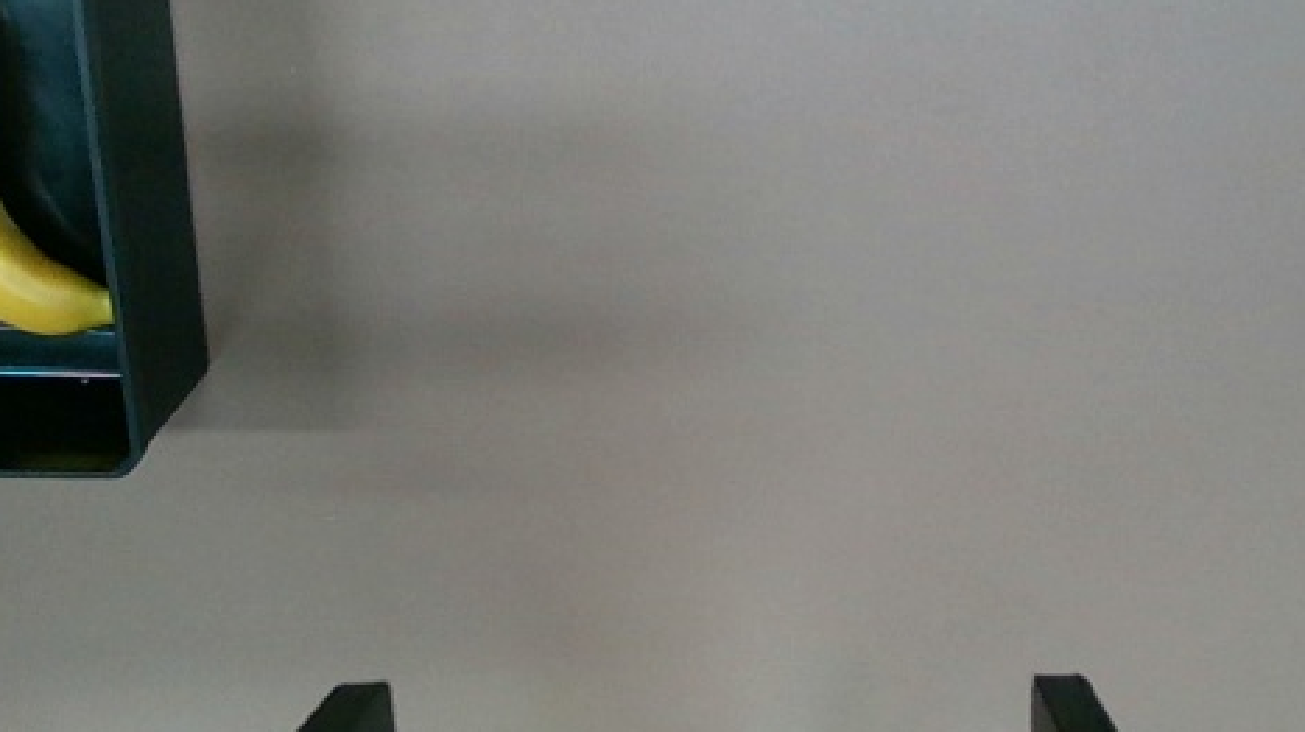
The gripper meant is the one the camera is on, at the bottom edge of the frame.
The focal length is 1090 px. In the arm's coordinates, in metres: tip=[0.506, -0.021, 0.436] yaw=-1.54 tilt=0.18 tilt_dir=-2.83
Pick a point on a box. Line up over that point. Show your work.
Box: pixel (124, 224)
Where the gripper would land: (715, 185)
Error right in the picture ≈ -0.269 m
Error up in the picture ≈ 0.004 m
Picture right, in the arm's axes = (cos(yaw), sin(yaw)) = (cos(-1.54), sin(-1.54)) = (0.031, -1.000)
Picture up, in the arm's axes = (-sin(yaw), cos(yaw)) = (1.000, 0.031)
Move = error right × picture right + error up × picture up = -0.269 × (0.031, -1.000) + 0.004 × (1.000, 0.031) = (-0.004, 0.269) m
New position = tip + move = (0.506, -0.021) + (-0.004, 0.269) = (0.502, 0.248) m
Distance to move = √((-0.004)² + 0.269²) = 0.269 m
Lined up already (within 0.02 m)? 0.269 ≥ 0.02, so no
